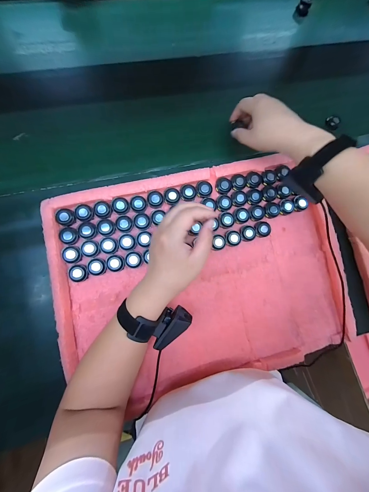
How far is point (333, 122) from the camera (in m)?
0.443
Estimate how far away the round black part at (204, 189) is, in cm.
37.7
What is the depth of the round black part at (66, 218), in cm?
34.1
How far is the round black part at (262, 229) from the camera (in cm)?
38.5
